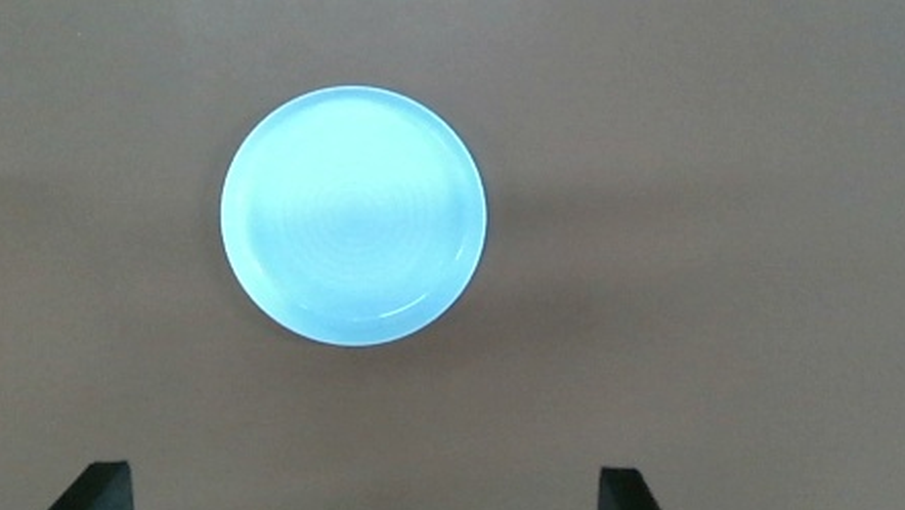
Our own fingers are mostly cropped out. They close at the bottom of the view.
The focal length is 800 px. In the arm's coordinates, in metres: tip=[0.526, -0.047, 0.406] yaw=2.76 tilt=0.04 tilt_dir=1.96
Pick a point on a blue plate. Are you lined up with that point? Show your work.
Blue plate: at (351, 193)
Where the gripper would land: (390, 199)
Gap right in the image ≈ -0.028 m
Gap up in the image ≈ 0.005 m
Image right, in the arm's axes = (cos(yaw), sin(yaw)) = (cos(2.76), sin(2.76)) = (-0.928, 0.372)
Image up, in the arm's axes = (-sin(yaw), cos(yaw)) = (-0.372, -0.928)
Move = gap right · image right + gap up · image up = -0.028 · (-0.928, 0.372) + 0.005 · (-0.372, -0.928) = (0.024, -0.015) m
New position = tip + move = (0.526, -0.047) + (0.024, -0.015) = (0.550, -0.062) m
Distance to move = √(0.024² + (-0.015)²) = 0.028 m
Lined up (within 0.02 m)? 0.028 ≥ 0.02, so no
